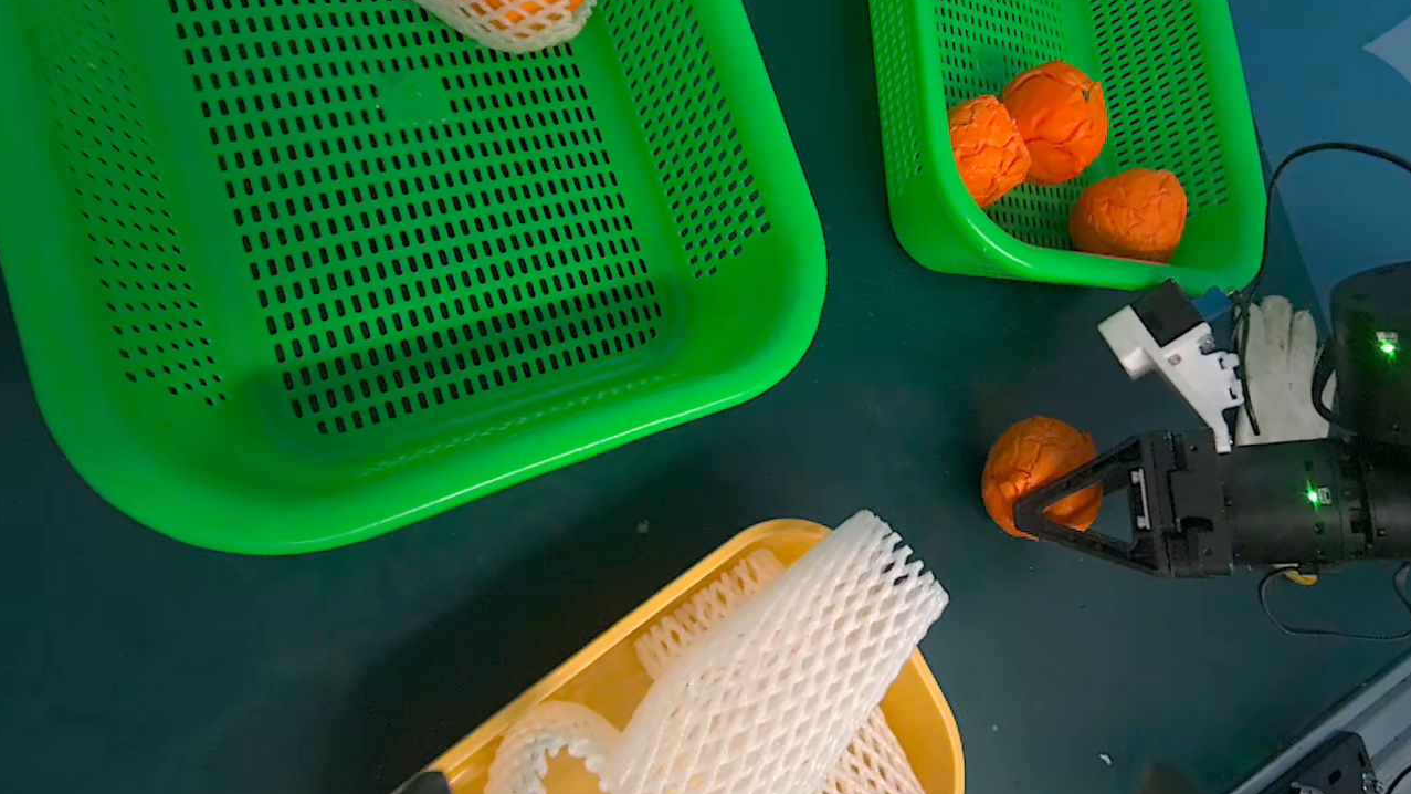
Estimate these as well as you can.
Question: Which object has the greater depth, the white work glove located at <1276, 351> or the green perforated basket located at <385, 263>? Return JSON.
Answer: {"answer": "white work glove"}

